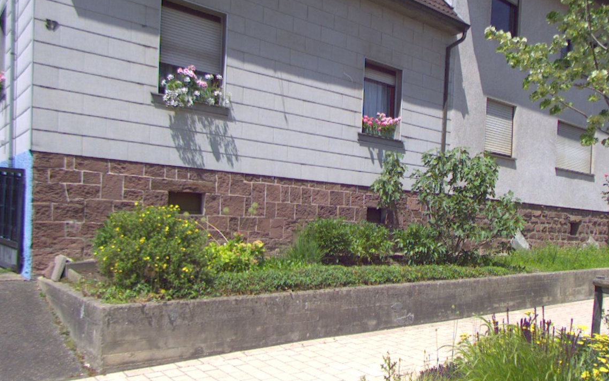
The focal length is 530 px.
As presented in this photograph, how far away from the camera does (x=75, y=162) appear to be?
7.21m

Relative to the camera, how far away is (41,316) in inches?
229

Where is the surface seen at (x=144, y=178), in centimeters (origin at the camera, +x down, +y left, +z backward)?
(-15, 227, -774)

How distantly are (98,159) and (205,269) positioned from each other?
9.35 feet

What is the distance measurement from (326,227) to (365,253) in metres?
0.94

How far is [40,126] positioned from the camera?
6.97 m

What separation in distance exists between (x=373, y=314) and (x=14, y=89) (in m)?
5.91

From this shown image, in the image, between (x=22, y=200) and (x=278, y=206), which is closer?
(x=22, y=200)

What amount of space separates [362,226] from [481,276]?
2111 mm

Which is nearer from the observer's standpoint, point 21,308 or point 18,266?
point 21,308

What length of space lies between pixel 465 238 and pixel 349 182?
2.52 meters

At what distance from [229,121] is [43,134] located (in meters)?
2.67

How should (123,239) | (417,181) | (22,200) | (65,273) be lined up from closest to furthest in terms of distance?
(123,239), (65,273), (22,200), (417,181)

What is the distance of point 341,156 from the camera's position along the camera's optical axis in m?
9.93

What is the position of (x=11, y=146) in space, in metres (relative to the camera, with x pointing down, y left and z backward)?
(-0.58, 4.10, -7.75)

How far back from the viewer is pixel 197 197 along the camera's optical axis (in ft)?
27.8

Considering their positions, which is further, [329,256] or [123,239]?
[329,256]

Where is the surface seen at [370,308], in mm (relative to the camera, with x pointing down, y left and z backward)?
(1424, -834, -6606)

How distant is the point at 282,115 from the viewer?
9197 mm

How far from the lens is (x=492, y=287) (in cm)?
821

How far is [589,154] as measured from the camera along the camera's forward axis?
51.9 feet

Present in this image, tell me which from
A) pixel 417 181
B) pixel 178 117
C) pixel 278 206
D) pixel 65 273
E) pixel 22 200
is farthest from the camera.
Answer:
pixel 417 181

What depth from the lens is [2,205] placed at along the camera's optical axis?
7.55 m
